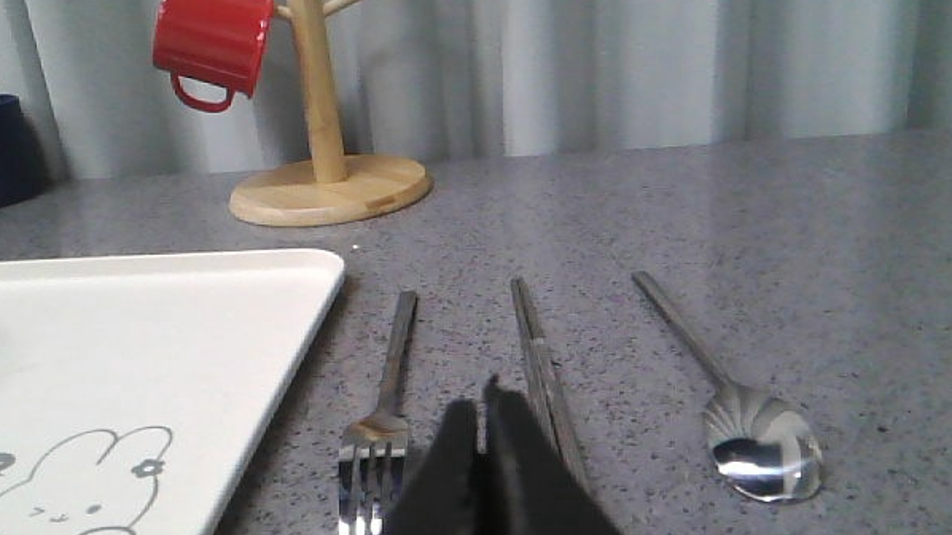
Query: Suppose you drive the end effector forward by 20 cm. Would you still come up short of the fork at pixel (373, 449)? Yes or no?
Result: No.
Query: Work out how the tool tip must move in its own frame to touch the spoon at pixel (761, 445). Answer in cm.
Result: right: 9.4; down: 8.9; forward: 12.9
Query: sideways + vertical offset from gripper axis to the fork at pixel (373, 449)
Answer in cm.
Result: left: 3.7; down: 8.8
